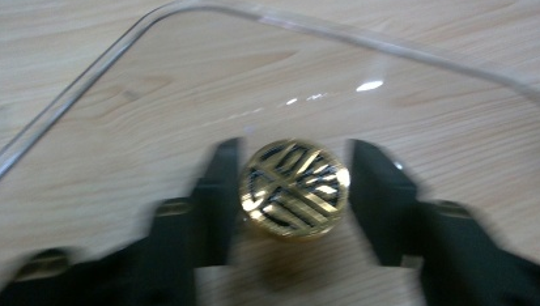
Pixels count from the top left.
Pixel (488, 152) is at a depth of 136 millimetres.
Between pixel (94, 81) and pixel (510, 46), the one that comes first in depth is pixel (94, 81).
Along the camera's viewing axis, pixel (83, 175) is 123 millimetres out.
The depth of pixel (41, 194) is 118 millimetres.
